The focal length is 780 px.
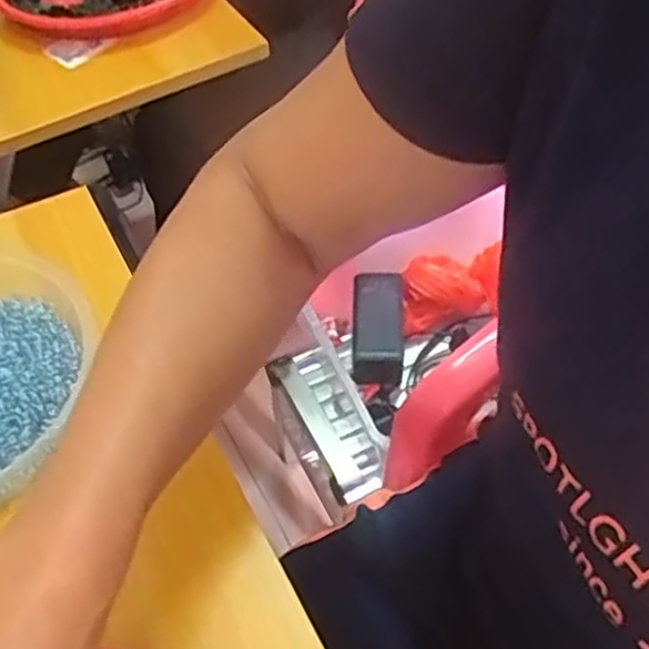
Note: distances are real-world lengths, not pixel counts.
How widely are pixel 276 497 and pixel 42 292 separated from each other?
61.6 centimetres

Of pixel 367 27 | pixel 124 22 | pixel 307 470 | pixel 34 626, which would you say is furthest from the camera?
pixel 307 470

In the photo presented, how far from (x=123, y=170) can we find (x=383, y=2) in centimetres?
112.8

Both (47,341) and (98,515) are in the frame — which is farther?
(47,341)

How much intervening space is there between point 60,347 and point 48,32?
0.42 m

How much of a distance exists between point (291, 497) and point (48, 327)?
0.63 meters

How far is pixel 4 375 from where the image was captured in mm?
427

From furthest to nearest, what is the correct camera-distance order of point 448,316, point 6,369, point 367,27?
point 448,316
point 6,369
point 367,27

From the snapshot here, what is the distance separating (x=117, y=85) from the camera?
27.88 inches

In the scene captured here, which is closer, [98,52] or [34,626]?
[34,626]

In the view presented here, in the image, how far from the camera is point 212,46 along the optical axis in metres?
0.81

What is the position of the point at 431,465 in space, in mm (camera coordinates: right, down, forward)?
(71, 95, 524)

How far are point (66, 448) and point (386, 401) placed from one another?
0.55 metres

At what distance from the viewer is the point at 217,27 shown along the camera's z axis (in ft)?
2.65

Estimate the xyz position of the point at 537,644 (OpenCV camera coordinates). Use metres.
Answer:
(0.130, 0.196, 0.477)

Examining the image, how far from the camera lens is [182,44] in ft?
2.55

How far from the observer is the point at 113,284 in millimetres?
626

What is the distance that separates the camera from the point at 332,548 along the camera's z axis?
49.5 cm

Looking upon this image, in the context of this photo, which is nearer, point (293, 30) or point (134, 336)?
point (134, 336)

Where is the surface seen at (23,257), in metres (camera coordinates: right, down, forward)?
(-0.182, -0.040, 0.465)

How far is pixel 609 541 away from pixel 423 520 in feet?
0.80

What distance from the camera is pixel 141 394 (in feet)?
1.04

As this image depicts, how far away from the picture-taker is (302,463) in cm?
102.4
